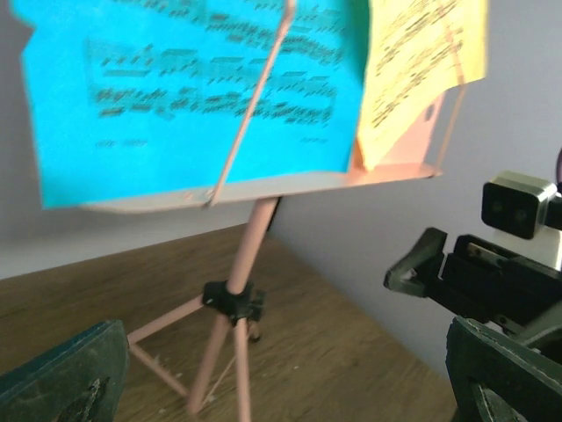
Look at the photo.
Prompt: Could you estimate how far point (x=184, y=131) is from the camera? No need to be exact.
Response: 7 inches

Prompt: Distance from camera: which is greater, point (x=113, y=61) or point (x=75, y=280)?
Response: point (x=75, y=280)

Prompt: depth of point (x=295, y=323)
No need to be exact.
Response: 30 inches

Prompt: what depth is point (x=283, y=331) at
No need to be exact.
Response: 29 inches

Prompt: How far is point (x=138, y=263) from me, looking through this camera? No need to be exact.
Response: 30 inches

Prompt: Along the viewing direction, how far away is point (x=396, y=324)? No need to be exact.
Response: 35 inches

